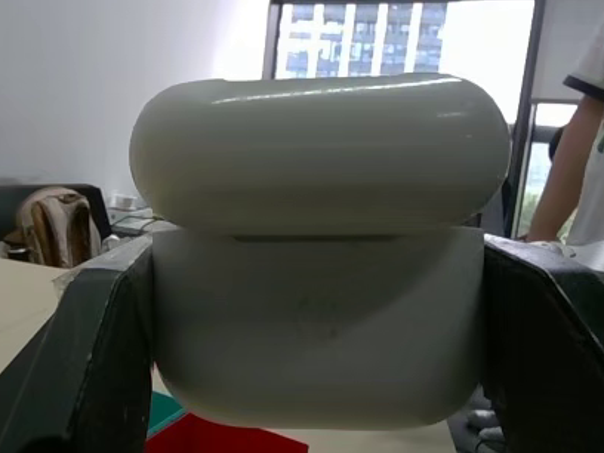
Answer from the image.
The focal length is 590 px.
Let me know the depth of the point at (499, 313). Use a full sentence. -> In camera coordinates, the point at (499, 313) has a depth of 87 millimeters.
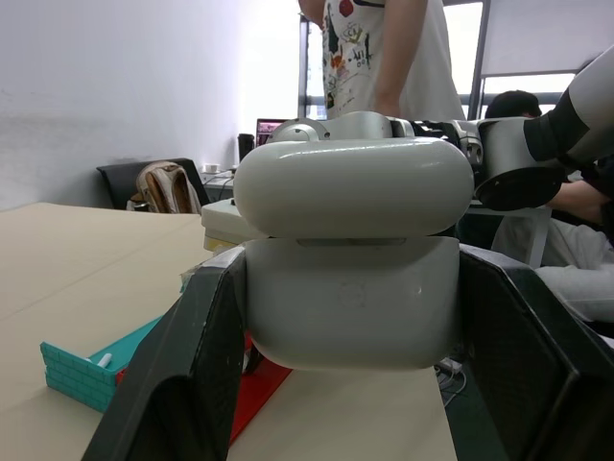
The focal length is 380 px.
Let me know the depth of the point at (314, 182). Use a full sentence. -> In camera coordinates, the point at (314, 182) has a depth of 76 millimeters.
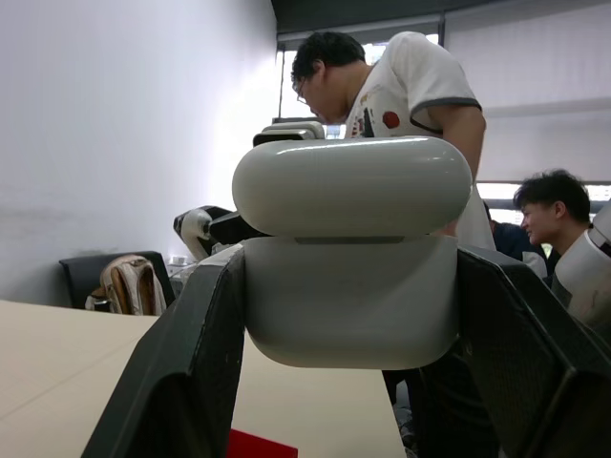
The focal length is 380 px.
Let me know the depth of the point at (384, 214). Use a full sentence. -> In camera coordinates, the point at (384, 214) has a depth of 80 millimeters.
